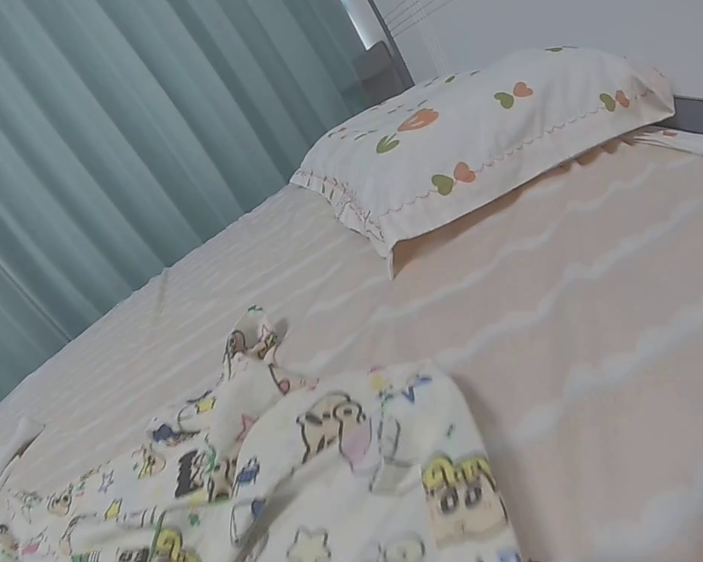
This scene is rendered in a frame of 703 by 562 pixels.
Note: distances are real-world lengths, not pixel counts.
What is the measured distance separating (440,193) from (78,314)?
166.1 centimetres

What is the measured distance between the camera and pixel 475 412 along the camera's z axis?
198 millimetres

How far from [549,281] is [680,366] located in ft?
0.37

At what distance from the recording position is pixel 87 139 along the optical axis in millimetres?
1275

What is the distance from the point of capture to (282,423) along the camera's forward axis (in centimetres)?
21.5

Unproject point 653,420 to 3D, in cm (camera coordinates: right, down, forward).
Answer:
(13.9, 5.5, 14.5)

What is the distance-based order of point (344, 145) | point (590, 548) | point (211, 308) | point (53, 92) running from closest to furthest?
point (590, 548) < point (211, 308) < point (344, 145) < point (53, 92)

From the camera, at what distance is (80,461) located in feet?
1.25

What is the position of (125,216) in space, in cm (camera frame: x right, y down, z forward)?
(-85.9, -28.1, 139.9)

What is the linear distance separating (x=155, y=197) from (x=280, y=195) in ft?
2.10

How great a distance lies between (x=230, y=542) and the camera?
0.565 feet

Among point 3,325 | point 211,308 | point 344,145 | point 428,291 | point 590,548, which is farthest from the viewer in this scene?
point 3,325

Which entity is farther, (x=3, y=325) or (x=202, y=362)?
(x=3, y=325)

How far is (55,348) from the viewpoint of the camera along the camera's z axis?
1.47 metres

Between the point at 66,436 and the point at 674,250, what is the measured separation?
744 millimetres

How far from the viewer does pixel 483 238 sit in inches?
13.97

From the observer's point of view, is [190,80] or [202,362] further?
[190,80]

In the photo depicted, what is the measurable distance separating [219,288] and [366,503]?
1.804ft

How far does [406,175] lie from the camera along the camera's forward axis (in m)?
0.39

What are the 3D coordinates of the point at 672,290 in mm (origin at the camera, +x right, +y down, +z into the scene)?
(195, -5, 203)

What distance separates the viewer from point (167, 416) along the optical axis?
11.60 inches

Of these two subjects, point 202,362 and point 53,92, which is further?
point 53,92

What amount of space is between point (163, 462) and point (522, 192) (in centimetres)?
43.4
